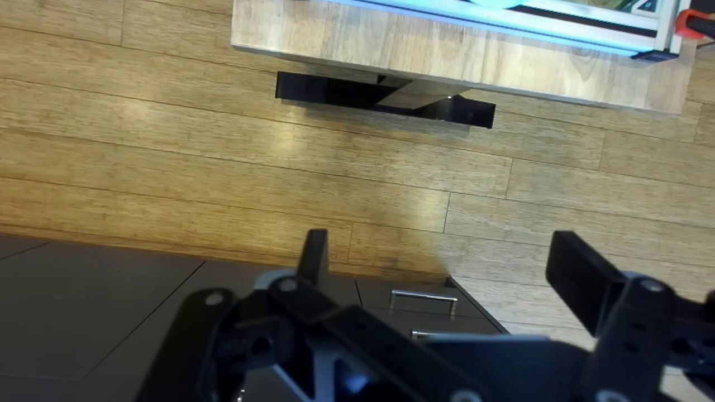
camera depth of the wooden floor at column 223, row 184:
126.5 cm.
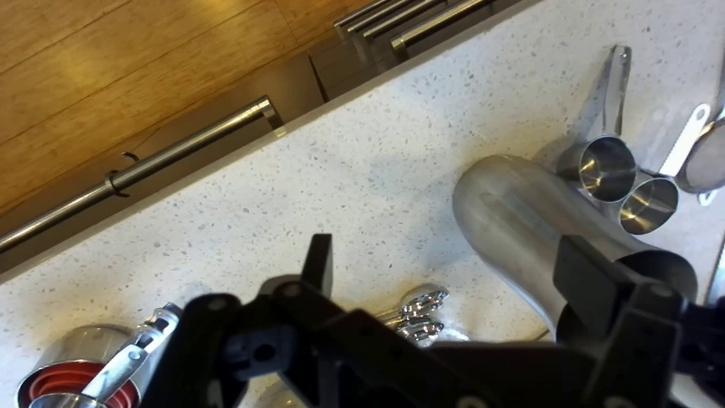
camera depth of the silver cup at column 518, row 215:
26.9 cm.
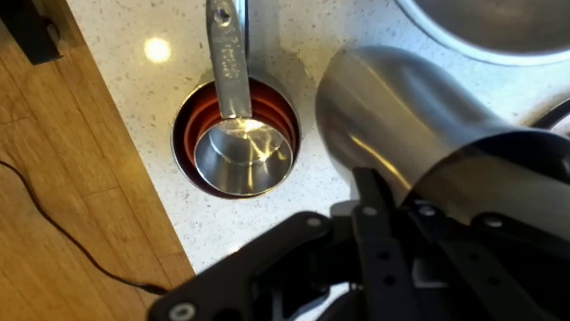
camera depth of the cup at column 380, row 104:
17.9 cm.
